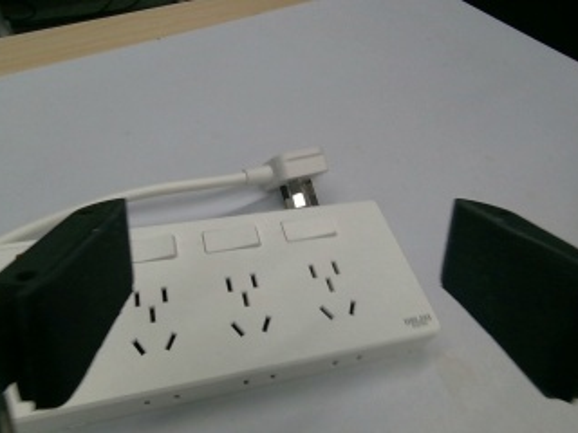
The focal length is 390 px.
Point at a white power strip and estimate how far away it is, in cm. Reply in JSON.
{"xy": [279, 296], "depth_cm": 19.0}
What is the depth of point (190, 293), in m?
0.188
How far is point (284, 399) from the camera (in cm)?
18.5
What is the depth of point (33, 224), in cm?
21.3
